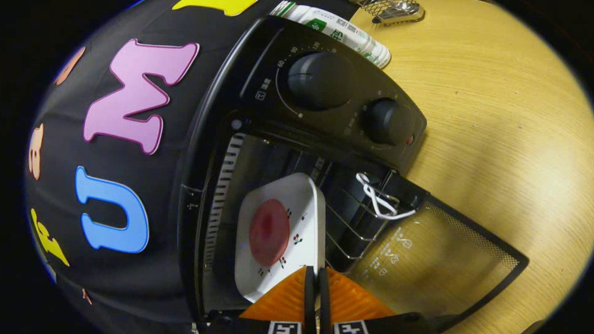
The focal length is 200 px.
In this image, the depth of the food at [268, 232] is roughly 8 inches.
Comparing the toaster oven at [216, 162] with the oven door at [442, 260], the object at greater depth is the oven door.
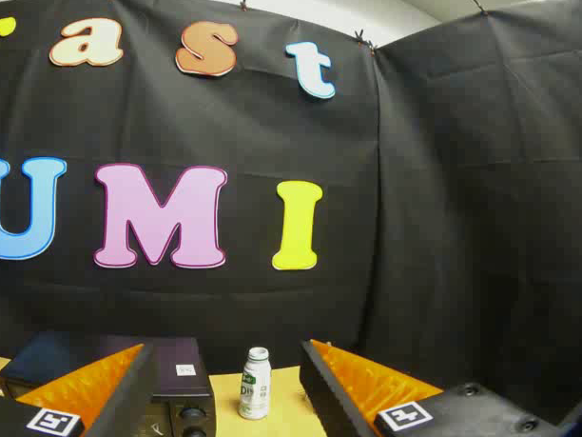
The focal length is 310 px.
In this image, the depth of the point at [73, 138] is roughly 27 inches.
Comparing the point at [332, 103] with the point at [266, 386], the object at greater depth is the point at [332, 103].
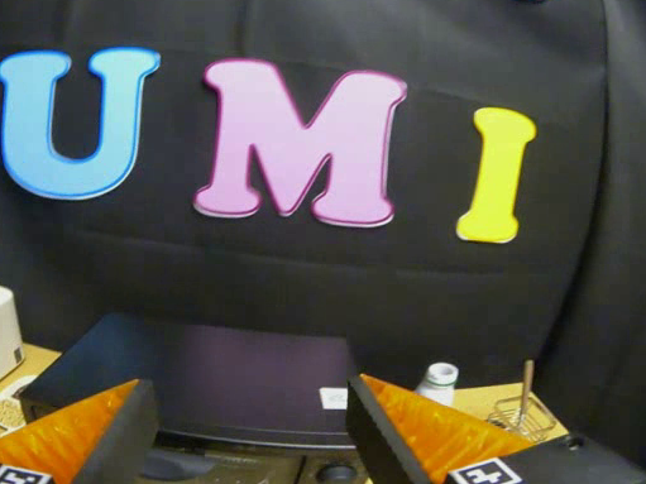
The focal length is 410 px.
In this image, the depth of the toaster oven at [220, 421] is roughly 12 inches.
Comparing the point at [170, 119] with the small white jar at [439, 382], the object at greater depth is the point at [170, 119].
